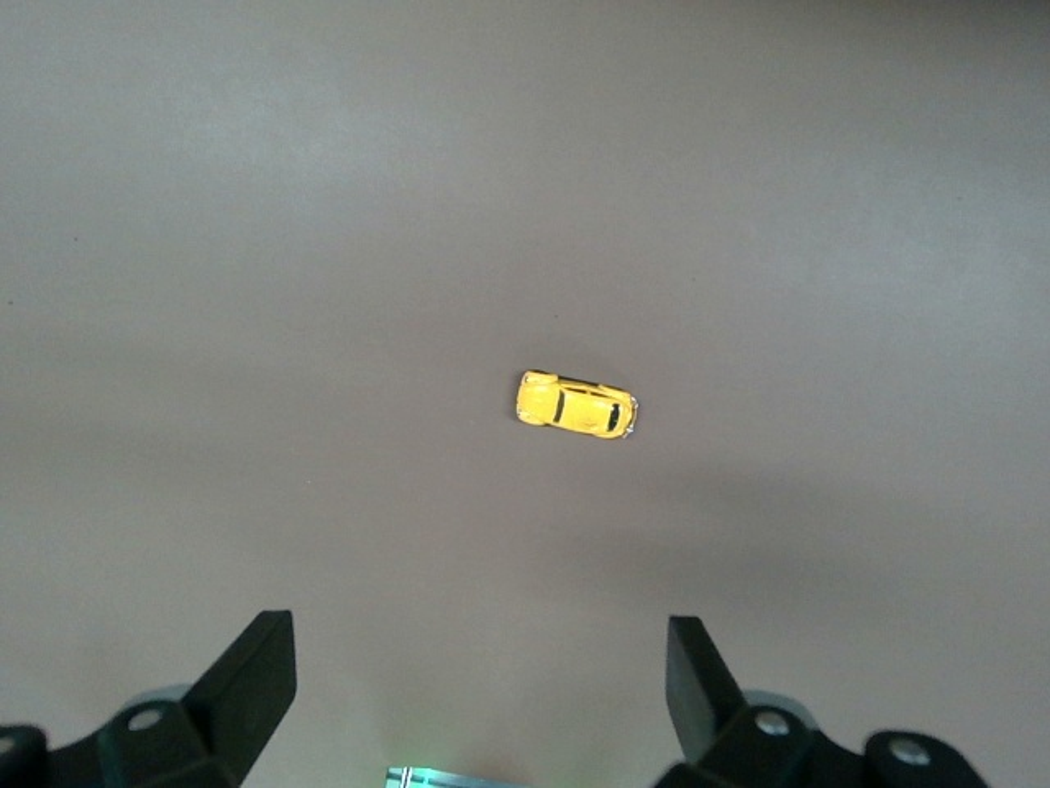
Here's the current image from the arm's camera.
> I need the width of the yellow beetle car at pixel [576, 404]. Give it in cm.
4.5 cm
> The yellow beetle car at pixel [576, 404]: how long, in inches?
4.2 in
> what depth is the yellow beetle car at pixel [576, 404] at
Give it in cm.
56.1 cm
